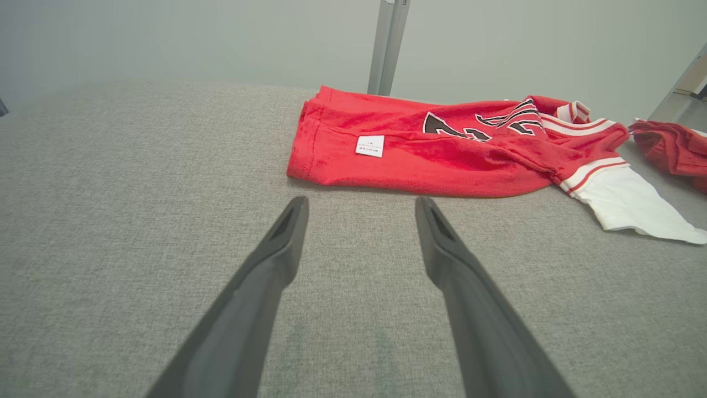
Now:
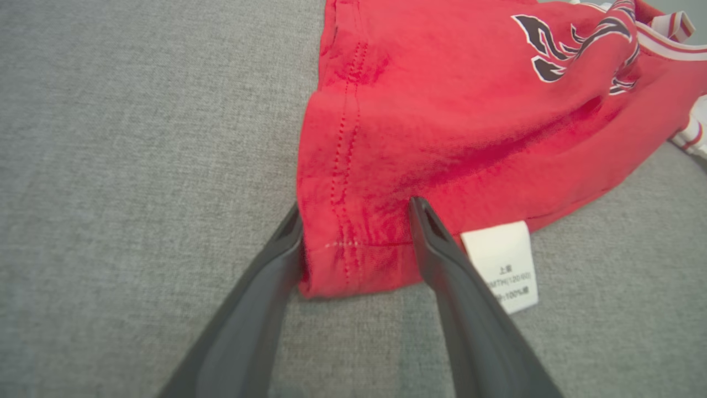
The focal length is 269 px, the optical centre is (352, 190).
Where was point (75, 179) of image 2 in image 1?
[133, 303]
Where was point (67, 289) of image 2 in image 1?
[131, 379]
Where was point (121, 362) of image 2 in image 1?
out of view
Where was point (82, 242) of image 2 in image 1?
[139, 346]
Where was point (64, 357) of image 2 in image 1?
out of view
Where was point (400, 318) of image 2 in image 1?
[347, 383]
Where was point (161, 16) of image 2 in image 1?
[184, 174]
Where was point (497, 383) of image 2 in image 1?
on the gripper
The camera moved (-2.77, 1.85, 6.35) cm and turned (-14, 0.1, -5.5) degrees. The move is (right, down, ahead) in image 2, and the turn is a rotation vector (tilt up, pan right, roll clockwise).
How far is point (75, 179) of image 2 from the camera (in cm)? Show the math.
Match in image 1: (133, 303)
Lens distortion: too large to triangulate
Depth by eye ~ 9.2 cm
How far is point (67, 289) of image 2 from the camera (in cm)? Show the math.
Match in image 1: (131, 379)
Lens distortion: too large to triangulate
Depth by eye ~ 7.7 cm
